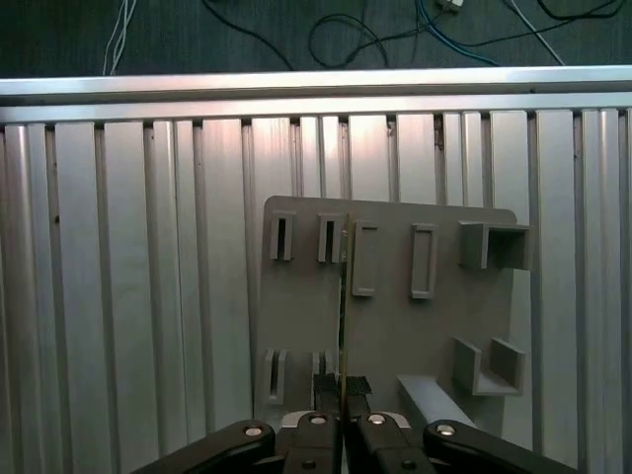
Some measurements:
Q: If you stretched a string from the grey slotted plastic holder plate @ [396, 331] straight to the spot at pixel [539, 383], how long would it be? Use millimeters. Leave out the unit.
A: 135
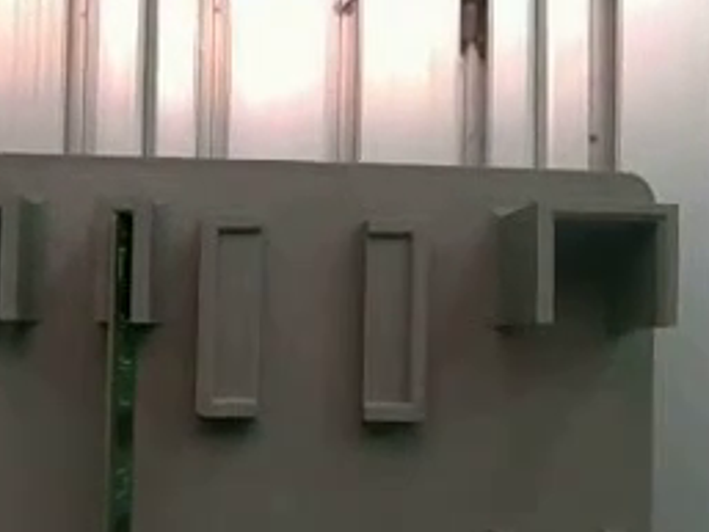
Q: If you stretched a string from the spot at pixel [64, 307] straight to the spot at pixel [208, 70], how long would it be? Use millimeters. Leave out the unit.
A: 85
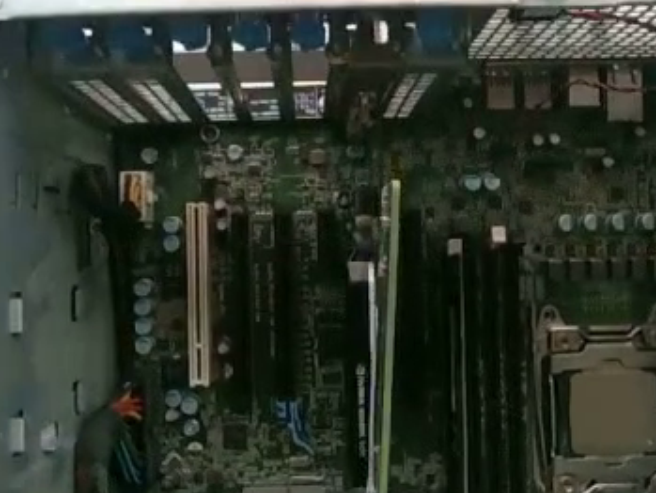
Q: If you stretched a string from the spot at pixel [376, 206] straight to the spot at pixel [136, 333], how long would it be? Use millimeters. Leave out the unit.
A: 132
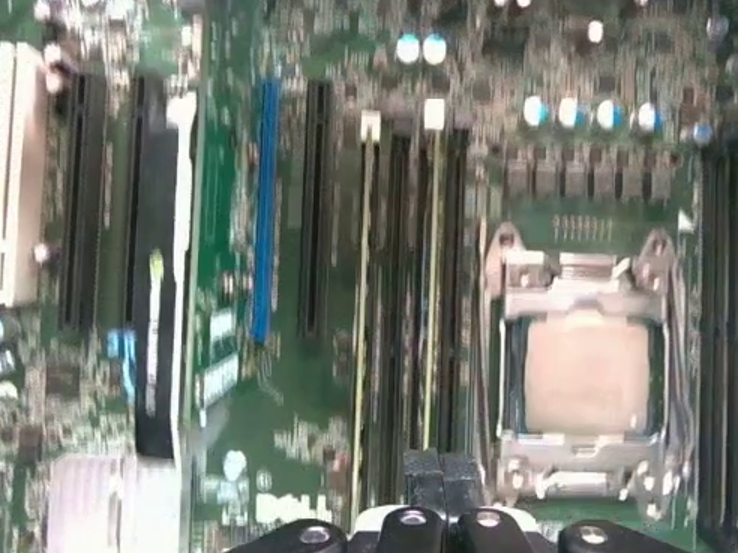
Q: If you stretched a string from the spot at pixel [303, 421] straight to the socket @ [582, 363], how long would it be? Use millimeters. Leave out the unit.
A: 100
